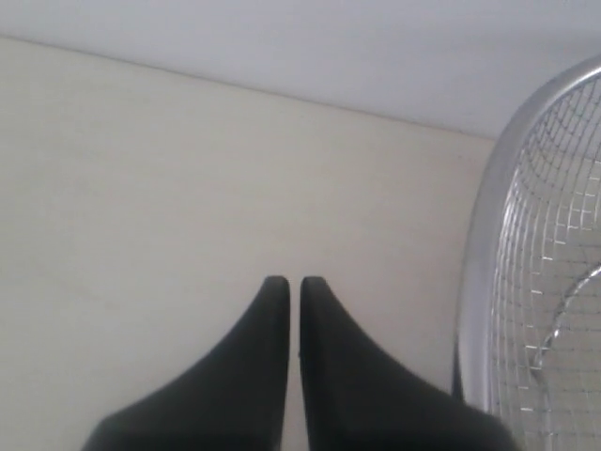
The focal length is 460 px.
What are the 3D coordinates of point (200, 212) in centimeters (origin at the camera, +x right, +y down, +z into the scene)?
(-4.2, 0.4, 19.9)

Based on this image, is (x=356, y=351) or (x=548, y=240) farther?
(x=548, y=240)

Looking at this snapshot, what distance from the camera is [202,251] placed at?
0.623 ft

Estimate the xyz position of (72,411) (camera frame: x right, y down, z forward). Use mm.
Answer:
(-76, 69, 157)

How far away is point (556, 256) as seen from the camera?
7.64 inches

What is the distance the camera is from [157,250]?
0.189 metres

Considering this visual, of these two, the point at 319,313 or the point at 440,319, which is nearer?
the point at 319,313

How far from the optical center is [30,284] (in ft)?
0.585

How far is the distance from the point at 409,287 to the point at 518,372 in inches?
1.86

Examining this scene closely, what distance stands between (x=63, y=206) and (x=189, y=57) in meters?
0.096

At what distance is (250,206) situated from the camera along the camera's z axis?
202mm

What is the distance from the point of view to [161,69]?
9.44 inches

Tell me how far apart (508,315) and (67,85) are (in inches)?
8.87

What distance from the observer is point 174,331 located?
172 millimetres

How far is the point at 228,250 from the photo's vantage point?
19.1cm

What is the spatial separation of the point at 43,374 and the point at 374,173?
0.504ft

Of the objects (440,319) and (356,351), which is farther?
(440,319)

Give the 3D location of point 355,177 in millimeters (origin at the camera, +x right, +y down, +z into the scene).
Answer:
(26, -13, 214)

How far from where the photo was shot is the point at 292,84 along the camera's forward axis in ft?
0.773

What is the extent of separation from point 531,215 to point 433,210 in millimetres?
42

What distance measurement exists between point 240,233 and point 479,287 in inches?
4.05

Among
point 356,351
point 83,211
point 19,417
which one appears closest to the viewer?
point 356,351

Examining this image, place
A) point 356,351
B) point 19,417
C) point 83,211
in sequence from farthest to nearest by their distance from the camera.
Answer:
1. point 83,211
2. point 19,417
3. point 356,351
